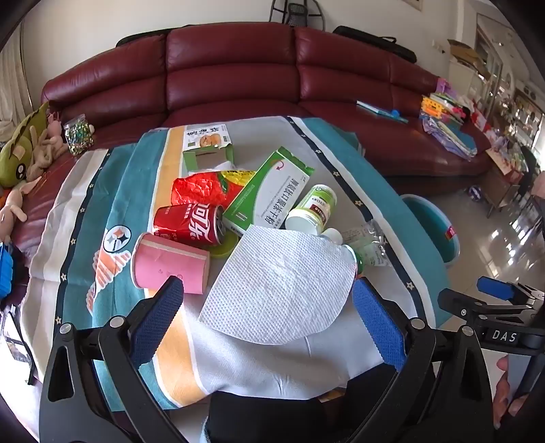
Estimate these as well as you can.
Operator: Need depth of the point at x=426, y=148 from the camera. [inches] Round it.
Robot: 31 in
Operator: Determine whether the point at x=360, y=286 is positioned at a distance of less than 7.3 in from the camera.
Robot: Yes
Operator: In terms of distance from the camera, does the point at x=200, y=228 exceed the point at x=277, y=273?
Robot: Yes
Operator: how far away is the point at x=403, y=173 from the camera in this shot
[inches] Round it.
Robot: 31 in
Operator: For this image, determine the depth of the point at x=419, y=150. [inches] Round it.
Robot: 30 in
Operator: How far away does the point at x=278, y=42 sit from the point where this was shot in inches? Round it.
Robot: 33 in
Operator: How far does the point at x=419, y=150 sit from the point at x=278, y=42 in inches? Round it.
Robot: 37 in
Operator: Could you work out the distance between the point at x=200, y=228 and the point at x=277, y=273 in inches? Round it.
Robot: 4 in
